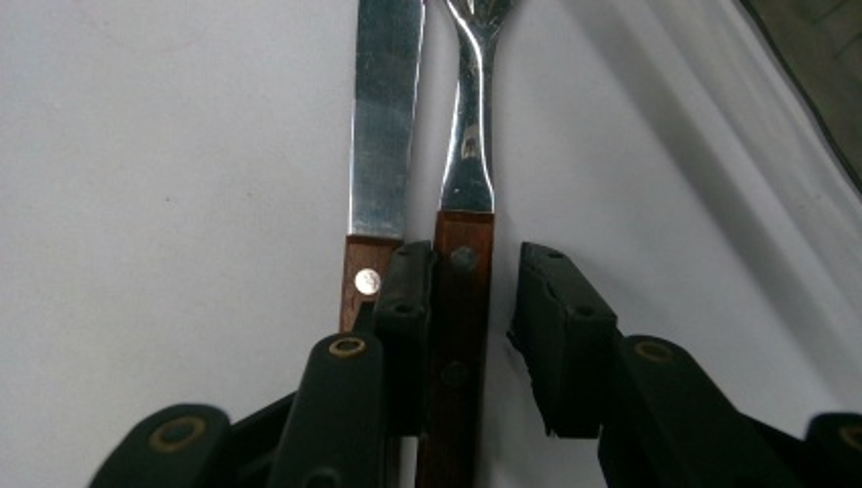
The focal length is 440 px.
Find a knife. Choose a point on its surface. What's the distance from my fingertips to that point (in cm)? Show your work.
Where the fingertips would meet: pixel (465, 270), depth ≈ 11.2 cm
Knife: pixel (391, 25), depth ≈ 9.9 cm
Forward = object depth − fingertip depth = 9.9 − 11.2 = -1.3 cm
Right of the fingertips ≈ -1.8 cm
Down from the fingertips ≈ -5.6 cm
Total distance = √(forward² + right² + down²) = √((-1.3)² + (-1.8)² + (-5.6)²) = 6.0 cm
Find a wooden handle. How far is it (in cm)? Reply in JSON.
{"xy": [464, 228], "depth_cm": 9.3}
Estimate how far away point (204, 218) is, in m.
0.107
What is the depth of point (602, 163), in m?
0.104
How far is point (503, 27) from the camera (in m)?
0.100
